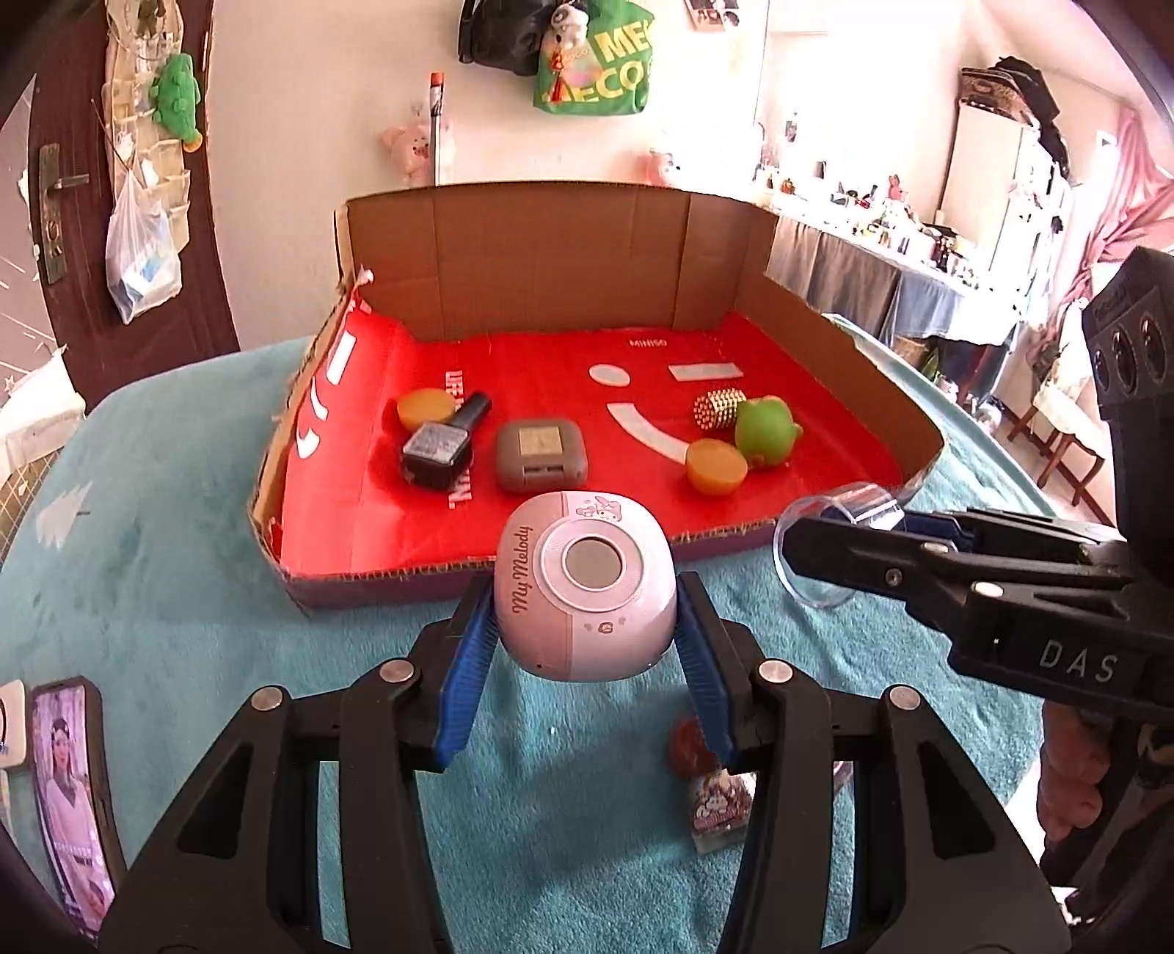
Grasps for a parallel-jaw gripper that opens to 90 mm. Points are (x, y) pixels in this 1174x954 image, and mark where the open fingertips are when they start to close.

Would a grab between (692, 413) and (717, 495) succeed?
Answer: No

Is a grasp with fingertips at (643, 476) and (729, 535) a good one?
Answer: No

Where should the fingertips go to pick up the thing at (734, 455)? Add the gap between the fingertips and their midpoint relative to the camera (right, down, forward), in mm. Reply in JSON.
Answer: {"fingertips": [[666, 462], [756, 495]], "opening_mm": 59, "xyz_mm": [77, 6, 263]}

